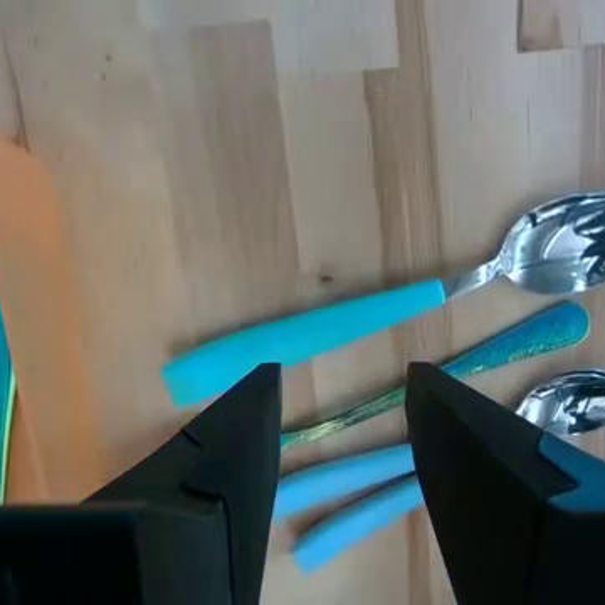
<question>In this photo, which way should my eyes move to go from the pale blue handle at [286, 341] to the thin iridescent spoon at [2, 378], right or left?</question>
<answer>Left</answer>
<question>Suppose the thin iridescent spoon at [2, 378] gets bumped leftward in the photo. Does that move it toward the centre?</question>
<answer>No</answer>
